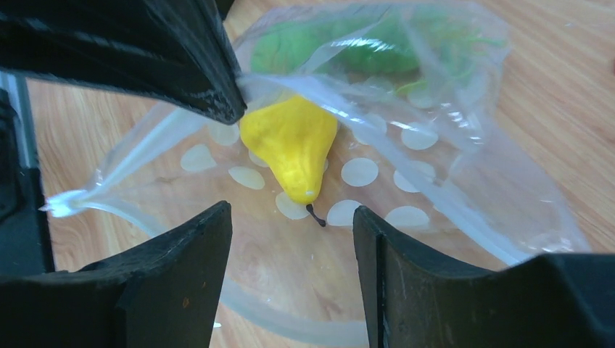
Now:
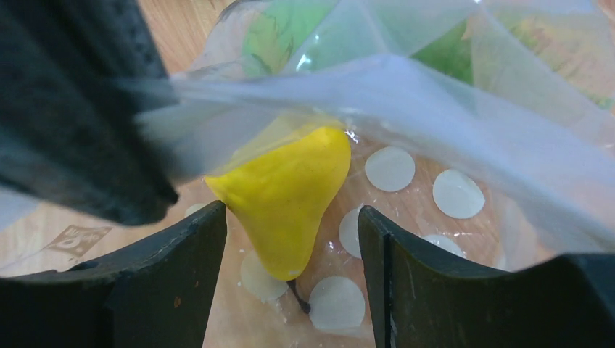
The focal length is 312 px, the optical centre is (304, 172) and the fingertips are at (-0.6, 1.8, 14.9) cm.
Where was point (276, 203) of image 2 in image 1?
[290, 145]
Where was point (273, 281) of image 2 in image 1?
[297, 207]
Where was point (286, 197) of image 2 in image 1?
[297, 141]
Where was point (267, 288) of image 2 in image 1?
[294, 212]
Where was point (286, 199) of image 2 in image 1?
[298, 143]
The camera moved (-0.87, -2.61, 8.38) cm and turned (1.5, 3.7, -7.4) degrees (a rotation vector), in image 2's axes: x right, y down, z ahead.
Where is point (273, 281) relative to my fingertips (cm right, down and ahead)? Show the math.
Match in image 1: (297, 207)
Lens distortion: small
With the camera's turn undone = (297, 207) rotated by (-1.5, -3.7, 7.4) degrees = (272, 213)
Shift in y = 213 - 281 = -68 px
Pixels from centre = 213 - 172 = 41 px
Depth = (focal length * move down - pixels from centre * move ahead) / shift = (312 * (-2.61) - 41 * 8.38) / (-68) = (-814.32 - 343.58) / (-68) = -1157.9 / (-68) = 17.0 cm
Right of the camera = (x - centre x) * depth / focal length = (273 - 304) * 17.0 / 312 = -1.7 cm
Down from the camera = (y - centre y) * depth / focal length = (281 - 172) * 17.0 / 312 = 5.9 cm
Offset = (right, down, depth) - fingertips = (-1.7, 5.9, 17.0) - (-0.6, 1.8, 14.9) = (-1.1, 4.1, 2.1) cm
Would closing now pinch that exact spot? no
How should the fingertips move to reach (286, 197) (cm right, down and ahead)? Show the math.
Match in image 1: (297, 141)
Lens distortion: small
With the camera's turn undone = (297, 141) rotated by (-1.5, -3.7, 7.4) degrees = (280, 147)
Shift in y = 147 - 197 = -50 px
Pixels from centre = 147 - 172 = -25 px
Depth = (focal length * move down - pixels from centre * move ahead) / shift = (312 * (-2.61) - (-25) * 8.38) / (-50) = (-814.32 - (-209.5)) / (-50) = -604.82 / (-50) = 12.1 cm
Right of the camera = (x - centre x) * depth / focal length = (286 - 304) * 12.1 / 312 = -0.7 cm
Down from the camera = (y - centre y) * depth / focal length = (197 - 172) * 12.1 / 312 = 1.0 cm
Offset = (right, down, depth) - fingertips = (-0.7, 1.0, 12.1) - (-0.6, 1.8, 14.9) = (-0.1, -0.8, -2.8) cm
Would closing now pinch that exact spot? no
